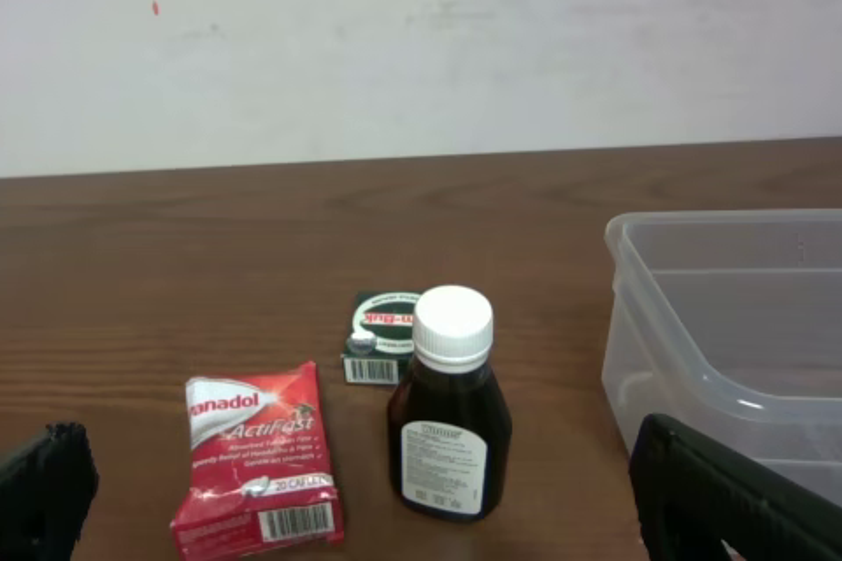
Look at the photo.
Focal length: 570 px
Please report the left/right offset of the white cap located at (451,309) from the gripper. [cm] Right by 3.9cm.
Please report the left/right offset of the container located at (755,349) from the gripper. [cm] Right by 23.3cm.
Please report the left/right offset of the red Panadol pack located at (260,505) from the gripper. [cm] Left by 3.6cm.
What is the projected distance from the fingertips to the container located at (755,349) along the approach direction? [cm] 19.4cm.
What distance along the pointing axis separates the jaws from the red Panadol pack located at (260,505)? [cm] 9.4cm.
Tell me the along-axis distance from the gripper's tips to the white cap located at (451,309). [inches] 4.4in.
